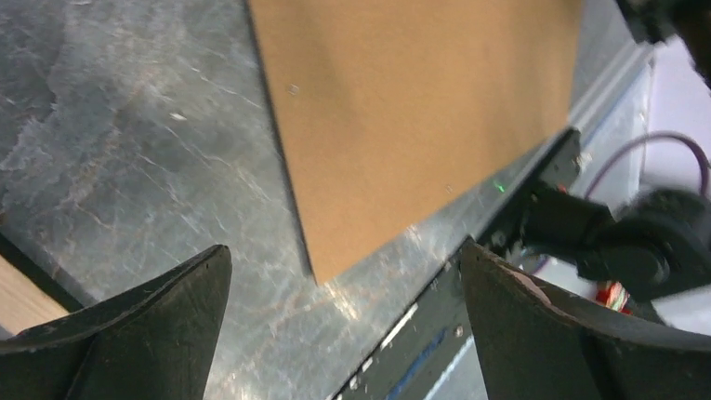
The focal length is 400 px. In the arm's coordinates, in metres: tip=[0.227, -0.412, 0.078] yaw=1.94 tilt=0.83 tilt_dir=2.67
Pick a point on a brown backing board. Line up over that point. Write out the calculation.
Brown backing board: pixel (417, 65)
Where the gripper would land: (255, 200)
Offset right in the image ≈ 0.112 m
Offset up in the image ≈ 0.061 m
Image right, in the arm's axes = (cos(yaw), sin(yaw)) = (cos(1.94), sin(1.94)) = (-0.361, 0.933)
Image up, in the arm's axes = (-sin(yaw), cos(yaw)) = (-0.933, -0.361)
Move = offset right * image right + offset up * image up = 0.112 * (-0.361, 0.933) + 0.061 * (-0.933, -0.361) = (-0.097, 0.082) m
Target = tip + move = (0.227, -0.412) + (-0.097, 0.082) = (0.130, -0.330) m
Length of the move = sqrt((-0.097)^2 + 0.082^2) = 0.127 m
Lined up already (within 0.02 m)? 0.127 >= 0.02, so no
